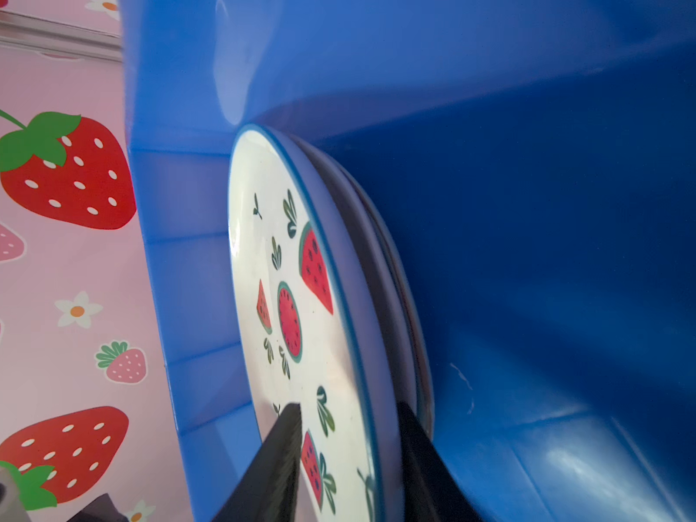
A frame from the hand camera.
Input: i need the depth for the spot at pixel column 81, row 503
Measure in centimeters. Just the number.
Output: 56.2
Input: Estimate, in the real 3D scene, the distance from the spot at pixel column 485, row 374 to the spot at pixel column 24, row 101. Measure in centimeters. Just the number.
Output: 70.1
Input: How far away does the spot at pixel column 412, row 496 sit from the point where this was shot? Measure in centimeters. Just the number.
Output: 7.2
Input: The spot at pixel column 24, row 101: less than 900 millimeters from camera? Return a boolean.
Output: True
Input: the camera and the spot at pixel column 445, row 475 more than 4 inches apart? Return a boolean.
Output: False
